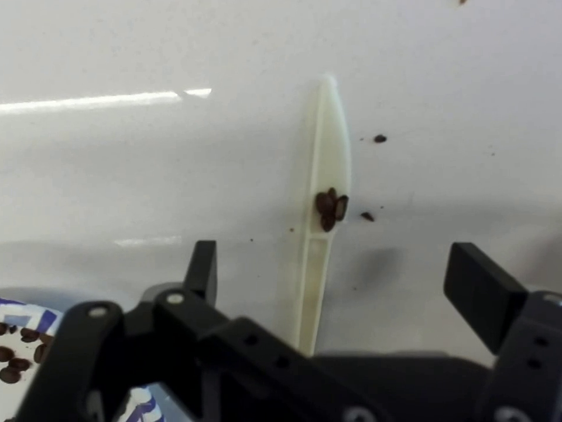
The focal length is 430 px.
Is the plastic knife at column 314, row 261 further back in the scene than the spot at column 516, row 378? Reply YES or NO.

YES

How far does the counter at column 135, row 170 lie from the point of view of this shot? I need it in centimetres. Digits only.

17.3

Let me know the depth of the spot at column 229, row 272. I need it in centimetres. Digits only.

19.7

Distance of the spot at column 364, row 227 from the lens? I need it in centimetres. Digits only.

19.2

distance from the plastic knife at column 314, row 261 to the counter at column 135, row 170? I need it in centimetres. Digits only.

8.8

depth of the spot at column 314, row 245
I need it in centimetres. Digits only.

19.4

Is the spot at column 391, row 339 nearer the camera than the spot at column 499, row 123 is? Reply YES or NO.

NO

